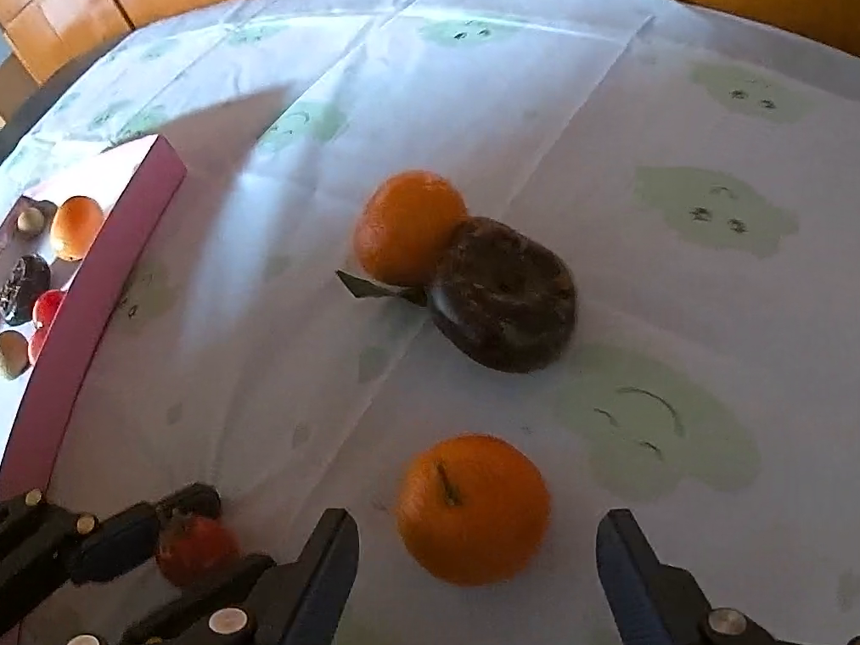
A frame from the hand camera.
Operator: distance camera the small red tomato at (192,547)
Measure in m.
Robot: 0.13
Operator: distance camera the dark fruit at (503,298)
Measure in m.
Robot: 0.15
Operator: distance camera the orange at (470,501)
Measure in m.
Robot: 0.12
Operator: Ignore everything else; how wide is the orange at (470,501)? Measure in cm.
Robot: 4
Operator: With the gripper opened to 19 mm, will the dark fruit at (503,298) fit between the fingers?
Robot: No
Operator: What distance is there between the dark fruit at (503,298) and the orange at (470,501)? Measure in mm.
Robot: 60
